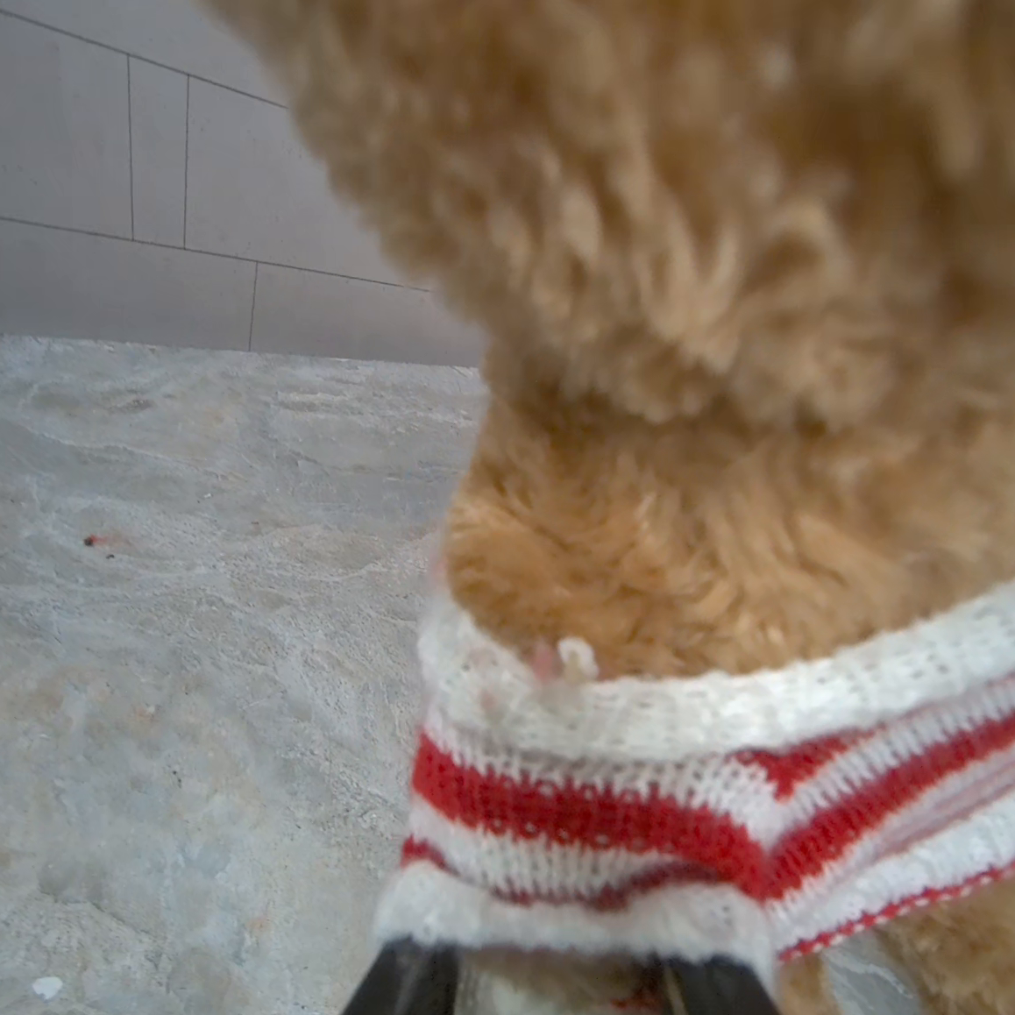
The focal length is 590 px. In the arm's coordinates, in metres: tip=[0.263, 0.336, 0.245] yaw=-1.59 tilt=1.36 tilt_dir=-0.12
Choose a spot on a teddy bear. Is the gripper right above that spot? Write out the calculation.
Teddy bear: pixel (889, 589)
Where the gripper would land: (539, 905)
Offset right in the image ≈ 0.019 m
Offset up in the image ≈ 0.013 m
Image right, in the arm's axes = (cos(yaw), sin(yaw)) = (cos(-1.59), sin(-1.59)) = (-0.019, -1.000)
Image up, in the arm's axes = (-sin(yaw), cos(yaw)) = (1.000, -0.019)
Move = offset right * image right + offset up * image up = 0.019 * (-0.019, -1.000) + 0.013 * (1.000, -0.019) = (0.013, -0.019) m
New position = tip + move = (0.263, 0.336) + (0.013, -0.019) = (0.276, 0.317) m
Distance to move = sqrt(0.013^2 + (-0.019)^2) = 0.023 m
Lined up (within 0.02 m)? 0.023 >= 0.02, so no
